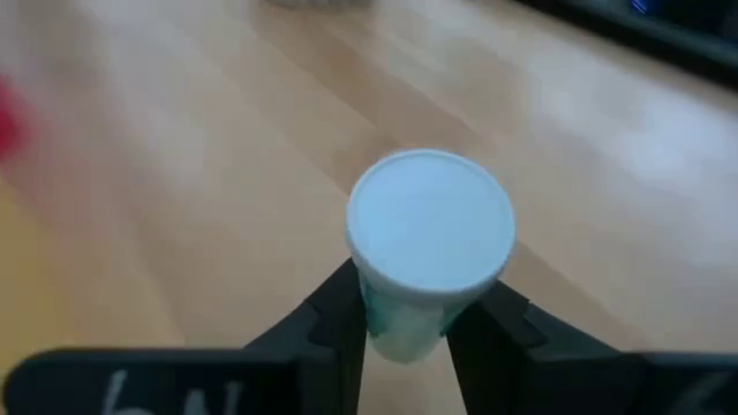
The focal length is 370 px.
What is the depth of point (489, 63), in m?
0.28
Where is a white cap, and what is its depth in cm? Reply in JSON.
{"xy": [429, 214], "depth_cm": 5.7}
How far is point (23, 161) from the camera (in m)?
0.20
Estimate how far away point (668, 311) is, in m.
0.15
